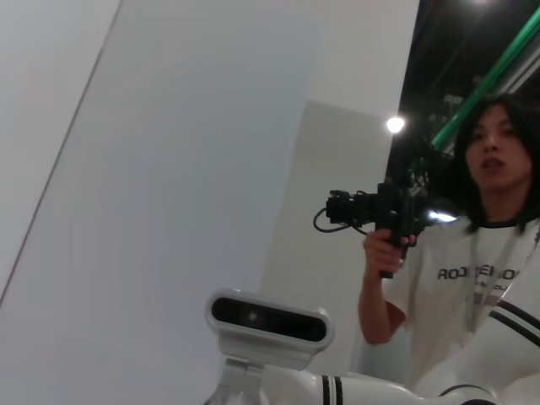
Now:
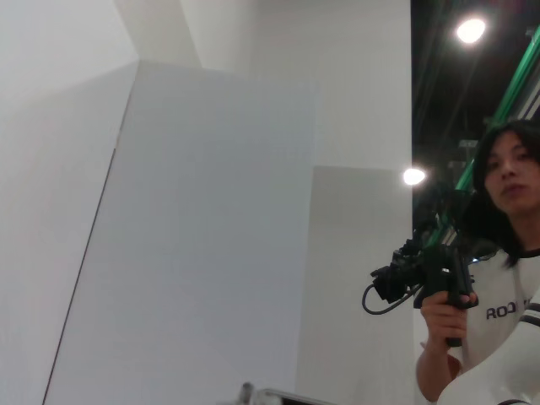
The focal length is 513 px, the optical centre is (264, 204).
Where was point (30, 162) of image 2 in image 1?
[13, 52]
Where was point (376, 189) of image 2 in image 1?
[357, 133]
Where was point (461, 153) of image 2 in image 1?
[444, 107]
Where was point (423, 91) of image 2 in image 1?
[421, 37]
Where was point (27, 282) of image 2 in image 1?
out of view
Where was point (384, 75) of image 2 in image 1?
[388, 15]
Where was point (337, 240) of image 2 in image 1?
[310, 177]
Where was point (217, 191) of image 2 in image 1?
[202, 114]
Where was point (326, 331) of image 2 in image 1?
[283, 262]
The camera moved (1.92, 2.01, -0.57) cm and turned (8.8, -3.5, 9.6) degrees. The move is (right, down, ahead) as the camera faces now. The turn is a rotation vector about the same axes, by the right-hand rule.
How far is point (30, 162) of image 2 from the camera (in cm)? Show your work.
Same point in image 1: (13, 52)
Lens distortion: small
Without the rotation = (13, 52) rotated by (-8.8, 3.5, -9.6) degrees = (43, 176)
Parallax in y = 176 - 162 = 14 px
Pixels from centre = 176 - 204 = -28 px
Depth = (focal length · move down - pixels from centre · move ahead) / parallax = (513 · 2.01 - (-28) · (-0.57)) / 14 = (1031.13 - 15.96) / 14 = 1015.17 / 14 = 72.5 cm
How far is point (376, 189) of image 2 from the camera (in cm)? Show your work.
Same point in image 1: (357, 133)
Lens distortion: small
Without the rotation = (357, 133) rotated by (-8.8, 3.5, -9.6) degrees = (382, 194)
Parallax in x = 382 - 376 = 6 px, too small to triangulate
Estimated depth ≈ 200.2 cm
